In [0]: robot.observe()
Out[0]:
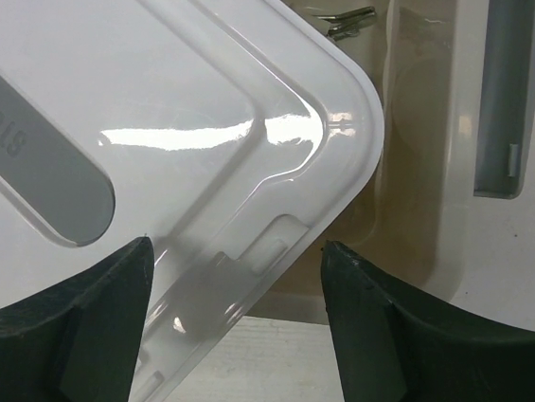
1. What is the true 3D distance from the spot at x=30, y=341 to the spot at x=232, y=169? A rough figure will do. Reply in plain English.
The vector from the spot at x=30, y=341 to the spot at x=232, y=169 has a length of 10 cm.
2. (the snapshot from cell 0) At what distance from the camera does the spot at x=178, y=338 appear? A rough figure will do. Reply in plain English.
The depth of the spot at x=178, y=338 is 15 cm.
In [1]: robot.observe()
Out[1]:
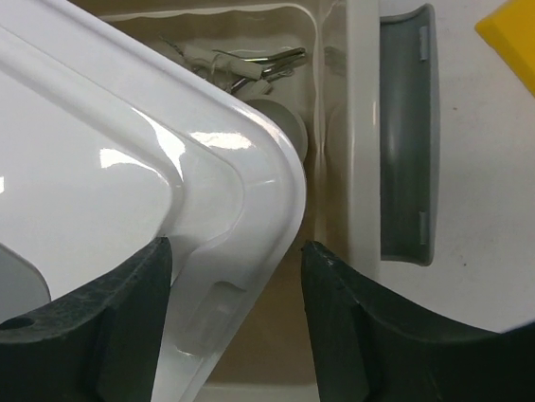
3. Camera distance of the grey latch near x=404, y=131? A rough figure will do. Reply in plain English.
The grey latch near x=404, y=131 sits 17 cm from the camera.
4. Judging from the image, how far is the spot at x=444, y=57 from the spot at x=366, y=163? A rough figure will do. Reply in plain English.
The spot at x=366, y=163 lies at a distance from the spot at x=444, y=57 of about 18 cm.
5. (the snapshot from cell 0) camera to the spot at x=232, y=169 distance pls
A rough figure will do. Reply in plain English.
In camera coordinates, the spot at x=232, y=169 has a depth of 16 cm.
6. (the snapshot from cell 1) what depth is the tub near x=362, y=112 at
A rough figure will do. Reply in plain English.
From the lens, the tub near x=362, y=112 is about 15 cm away.
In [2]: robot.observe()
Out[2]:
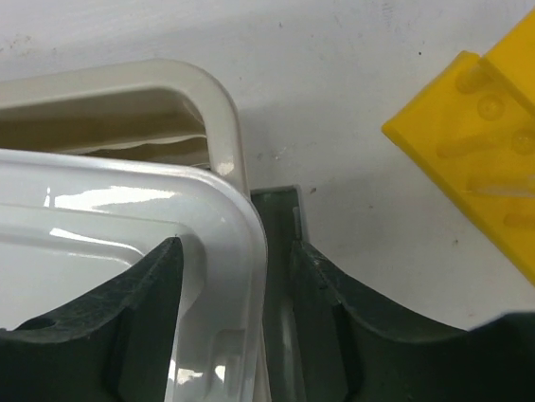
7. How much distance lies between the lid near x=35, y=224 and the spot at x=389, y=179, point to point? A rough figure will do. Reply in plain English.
The segment joining the lid near x=35, y=224 and the spot at x=389, y=179 has a length of 23 cm.
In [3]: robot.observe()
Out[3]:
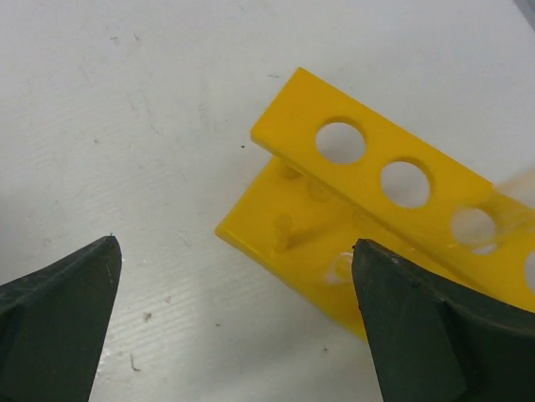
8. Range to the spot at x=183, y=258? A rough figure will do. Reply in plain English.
The spot at x=183, y=258 appears at a camera distance of 25 cm.
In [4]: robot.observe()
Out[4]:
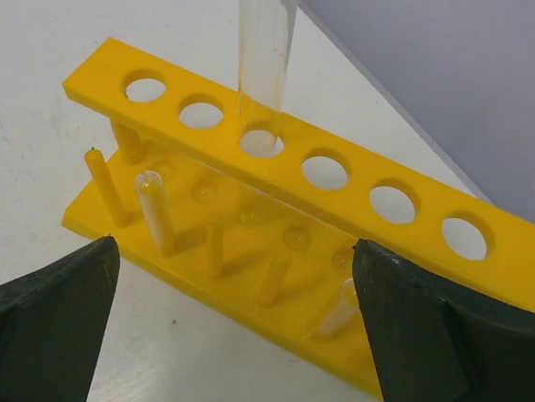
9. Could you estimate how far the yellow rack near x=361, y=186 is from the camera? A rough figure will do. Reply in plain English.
The range from the camera to the yellow rack near x=361, y=186 is 18 cm.
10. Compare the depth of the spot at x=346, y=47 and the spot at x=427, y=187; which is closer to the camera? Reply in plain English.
Between the spot at x=346, y=47 and the spot at x=427, y=187, the one more in the foreground is the spot at x=427, y=187.
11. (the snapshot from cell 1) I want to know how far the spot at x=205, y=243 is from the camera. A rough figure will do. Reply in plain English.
The depth of the spot at x=205, y=243 is 15 cm.
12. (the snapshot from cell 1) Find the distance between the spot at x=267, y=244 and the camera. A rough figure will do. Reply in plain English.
The spot at x=267, y=244 has a depth from the camera of 15 cm.
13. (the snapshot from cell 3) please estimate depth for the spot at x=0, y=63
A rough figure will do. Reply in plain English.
Relative to the camera, the spot at x=0, y=63 sits at a depth of 29 cm.
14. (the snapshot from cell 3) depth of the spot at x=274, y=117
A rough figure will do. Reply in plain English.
Looking through the camera, the spot at x=274, y=117 is about 18 cm away.
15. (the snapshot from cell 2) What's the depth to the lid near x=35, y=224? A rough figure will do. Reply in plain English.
As far as I can tell, the lid near x=35, y=224 is 16 cm from the camera.
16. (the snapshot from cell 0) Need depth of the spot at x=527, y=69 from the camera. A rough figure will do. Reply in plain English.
The spot at x=527, y=69 appears at a camera distance of 17 cm.
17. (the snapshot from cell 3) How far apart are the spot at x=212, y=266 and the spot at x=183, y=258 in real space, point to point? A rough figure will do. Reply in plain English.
The vector from the spot at x=212, y=266 to the spot at x=183, y=258 has a length of 2 cm.
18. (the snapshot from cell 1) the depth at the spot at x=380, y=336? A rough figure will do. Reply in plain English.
The z-distance from the camera to the spot at x=380, y=336 is 7 cm.
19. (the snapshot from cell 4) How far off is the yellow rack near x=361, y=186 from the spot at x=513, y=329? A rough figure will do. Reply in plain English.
The 3D distance between the spot at x=513, y=329 and the yellow rack near x=361, y=186 comes to 11 cm.
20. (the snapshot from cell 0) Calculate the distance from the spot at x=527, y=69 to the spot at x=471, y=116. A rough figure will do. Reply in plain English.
A straight line from the spot at x=527, y=69 to the spot at x=471, y=116 would be 3 cm long.
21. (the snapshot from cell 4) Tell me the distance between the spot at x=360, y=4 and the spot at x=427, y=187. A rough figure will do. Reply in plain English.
The vector from the spot at x=360, y=4 to the spot at x=427, y=187 has a length of 26 cm.
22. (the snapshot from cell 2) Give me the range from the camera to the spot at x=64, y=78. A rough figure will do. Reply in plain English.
The picture puts the spot at x=64, y=78 at a depth of 15 cm.
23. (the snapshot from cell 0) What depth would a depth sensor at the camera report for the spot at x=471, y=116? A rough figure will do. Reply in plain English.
In camera coordinates, the spot at x=471, y=116 has a depth of 16 cm.
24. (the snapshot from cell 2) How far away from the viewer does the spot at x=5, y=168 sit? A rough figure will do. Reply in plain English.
The camera sees the spot at x=5, y=168 at a depth of 16 cm.
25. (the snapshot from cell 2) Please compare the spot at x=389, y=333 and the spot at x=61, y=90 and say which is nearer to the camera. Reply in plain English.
Of the spot at x=389, y=333 and the spot at x=61, y=90, the lower depth value goes to the spot at x=389, y=333.
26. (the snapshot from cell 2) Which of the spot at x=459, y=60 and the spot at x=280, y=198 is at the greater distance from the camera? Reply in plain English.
Of the spot at x=459, y=60 and the spot at x=280, y=198, the more remote from the camera is the spot at x=459, y=60.
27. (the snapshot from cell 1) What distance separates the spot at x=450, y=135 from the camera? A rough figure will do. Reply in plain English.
The spot at x=450, y=135 sits 29 cm from the camera.
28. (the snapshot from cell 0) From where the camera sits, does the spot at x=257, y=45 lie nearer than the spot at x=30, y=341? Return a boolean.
false
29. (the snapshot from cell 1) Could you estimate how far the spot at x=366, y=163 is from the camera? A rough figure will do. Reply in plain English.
The spot at x=366, y=163 appears at a camera distance of 15 cm.
